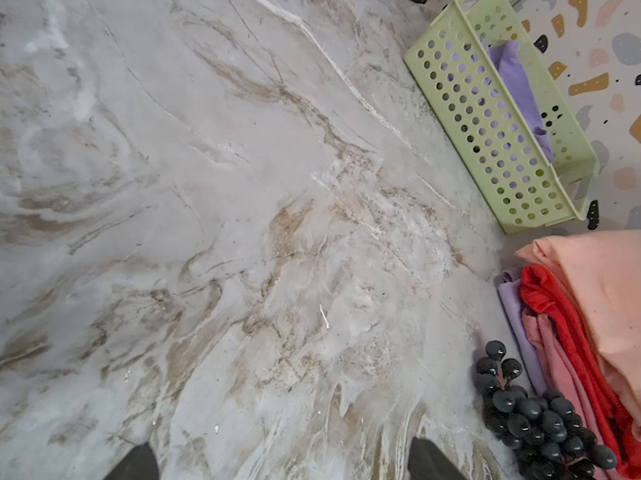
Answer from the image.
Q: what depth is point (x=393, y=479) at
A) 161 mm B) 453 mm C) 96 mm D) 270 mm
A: D
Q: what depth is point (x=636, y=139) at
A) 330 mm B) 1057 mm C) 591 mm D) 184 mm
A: C
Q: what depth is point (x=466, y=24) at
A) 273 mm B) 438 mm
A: B
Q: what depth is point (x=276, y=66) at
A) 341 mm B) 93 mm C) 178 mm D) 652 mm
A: A
